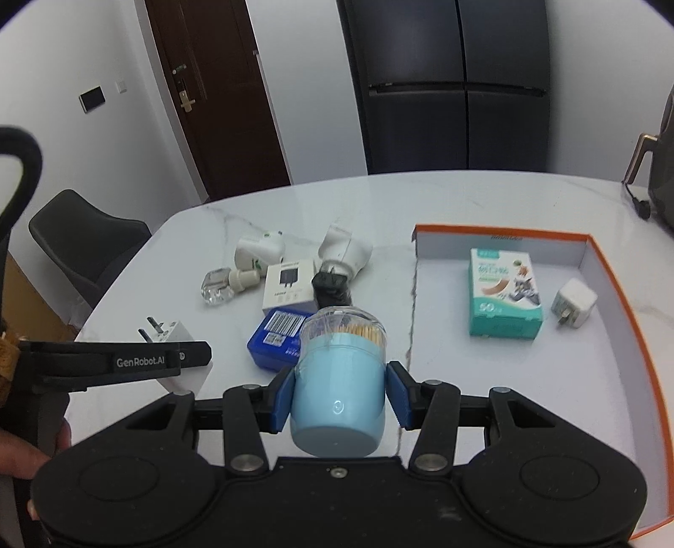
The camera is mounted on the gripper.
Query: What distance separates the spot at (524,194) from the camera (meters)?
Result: 0.48 meters
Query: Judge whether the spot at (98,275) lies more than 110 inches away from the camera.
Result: no
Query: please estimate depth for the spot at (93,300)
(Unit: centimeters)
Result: 94 centimeters
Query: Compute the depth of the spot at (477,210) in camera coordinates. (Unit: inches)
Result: 18 inches
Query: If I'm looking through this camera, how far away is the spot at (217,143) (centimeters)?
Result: 216 centimeters
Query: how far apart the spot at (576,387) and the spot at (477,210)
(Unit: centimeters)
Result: 32 centimeters
